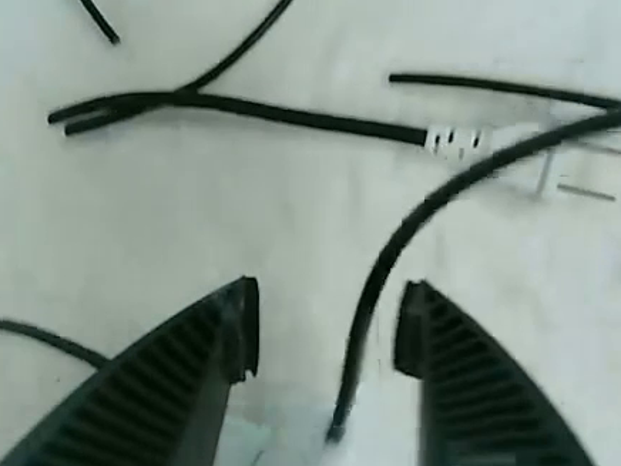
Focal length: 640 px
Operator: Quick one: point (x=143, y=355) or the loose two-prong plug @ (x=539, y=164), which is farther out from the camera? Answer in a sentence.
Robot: My answer is the loose two-prong plug @ (x=539, y=164).
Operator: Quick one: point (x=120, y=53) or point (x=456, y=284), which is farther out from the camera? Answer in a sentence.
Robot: My answer is point (x=120, y=53).
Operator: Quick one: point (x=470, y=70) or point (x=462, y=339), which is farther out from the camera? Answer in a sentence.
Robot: My answer is point (x=470, y=70).
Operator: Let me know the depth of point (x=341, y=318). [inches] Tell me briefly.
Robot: Estimated at 7.7 inches.
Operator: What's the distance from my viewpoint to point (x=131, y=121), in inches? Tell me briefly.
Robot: About 8.5 inches from the camera.
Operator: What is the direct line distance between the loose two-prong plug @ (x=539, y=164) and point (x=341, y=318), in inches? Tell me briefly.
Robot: Roughly 2.9 inches in a straight line.
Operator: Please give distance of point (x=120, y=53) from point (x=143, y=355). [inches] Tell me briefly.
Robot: Straight line: 5.6 inches.
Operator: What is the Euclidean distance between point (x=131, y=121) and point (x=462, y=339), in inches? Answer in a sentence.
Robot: I get 5.7 inches.
